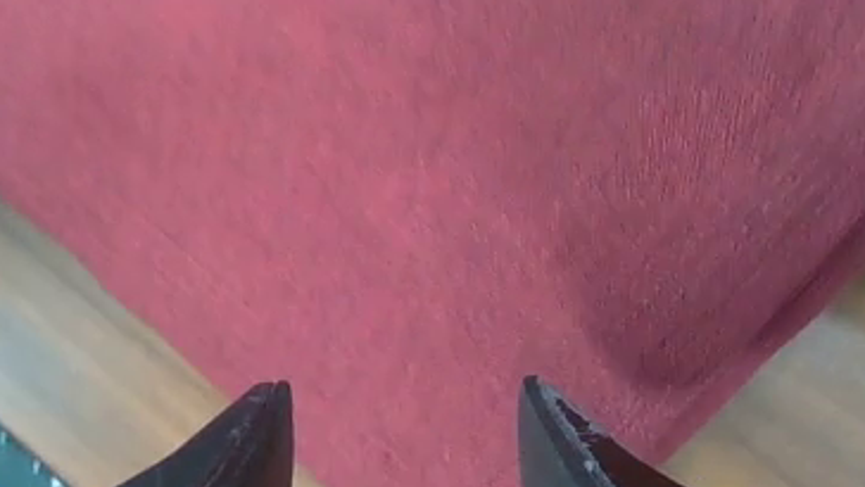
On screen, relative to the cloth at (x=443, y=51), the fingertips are lower.
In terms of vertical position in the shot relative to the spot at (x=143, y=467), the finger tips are further up.
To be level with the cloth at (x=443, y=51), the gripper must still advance 7 cm.
